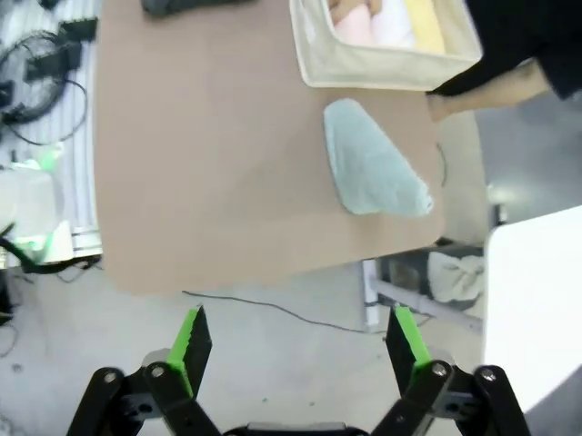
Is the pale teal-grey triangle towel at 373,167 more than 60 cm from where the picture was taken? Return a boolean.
false
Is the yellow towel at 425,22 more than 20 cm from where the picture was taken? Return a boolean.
true
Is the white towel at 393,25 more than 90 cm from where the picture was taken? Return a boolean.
false
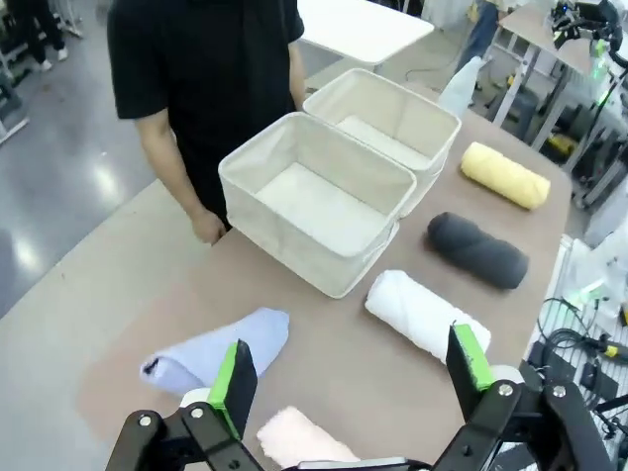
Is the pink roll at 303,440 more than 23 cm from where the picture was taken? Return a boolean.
true
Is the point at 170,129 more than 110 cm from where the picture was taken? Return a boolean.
false
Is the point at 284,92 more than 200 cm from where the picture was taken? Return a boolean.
false
